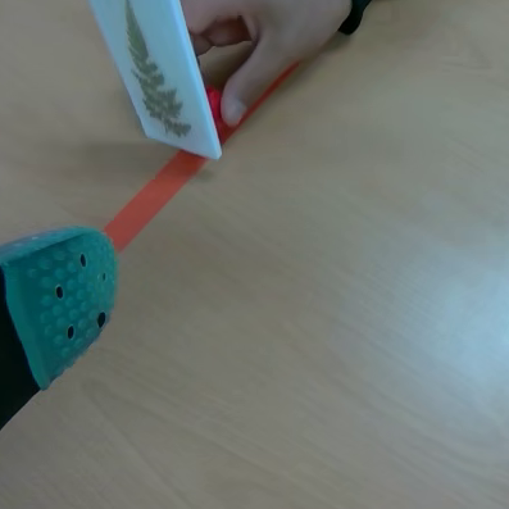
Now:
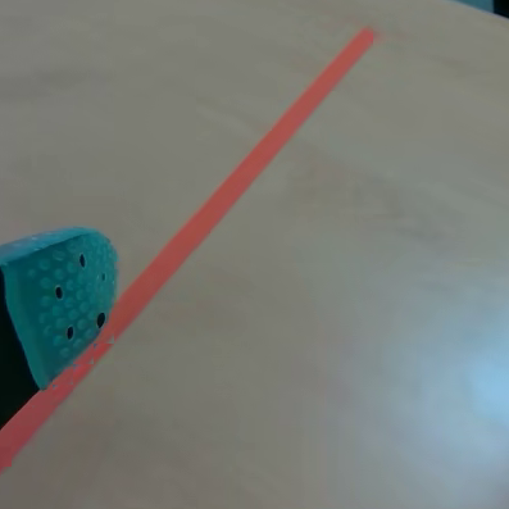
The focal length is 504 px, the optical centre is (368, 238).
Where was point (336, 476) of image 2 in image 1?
[427, 291]
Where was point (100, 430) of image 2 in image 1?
[199, 237]
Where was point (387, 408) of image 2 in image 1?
[476, 236]
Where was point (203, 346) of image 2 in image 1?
[294, 171]
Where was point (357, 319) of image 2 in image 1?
[444, 156]
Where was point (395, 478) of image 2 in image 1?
[484, 297]
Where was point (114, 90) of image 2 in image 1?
out of view
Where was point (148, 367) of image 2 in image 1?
[241, 185]
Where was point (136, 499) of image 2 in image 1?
[237, 298]
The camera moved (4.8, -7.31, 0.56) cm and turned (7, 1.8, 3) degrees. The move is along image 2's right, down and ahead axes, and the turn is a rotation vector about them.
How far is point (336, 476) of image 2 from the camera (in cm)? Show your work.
In image 1: (427, 291)
Lens distortion: small
Corrected for the turn = (427, 291) rotated by (-7, -1.8, -3) degrees = (416, 351)
Shift in y = 351 − 476 = -125 px
Pixels from centre = 351 − 238 = 113 px
Depth = (focal length × move down − pixels from centre × move ahead) / shift = (504 × (-7.31) − 113 × 0.56) / (-125) = (-3684.24 − 63.28) / (-125) = -3747.52 / (-125) = 30.0 cm
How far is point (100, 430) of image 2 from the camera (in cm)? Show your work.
In image 1: (199, 237)
Lens distortion: small
Corrected for the turn = (199, 237) rotated by (-7, -1.8, -3) degrees = (181, 309)
Shift in y = 309 − 430 = -121 px
Pixels from centre = 309 − 238 = 71 px
Depth = (focal length × move down − pixels from centre × move ahead) / shift = (504 × (-7.31) − 71 × 0.56) / (-121) = (-3684.24 − 39.76) / (-121) = -3724 / (-121) = 30.8 cm
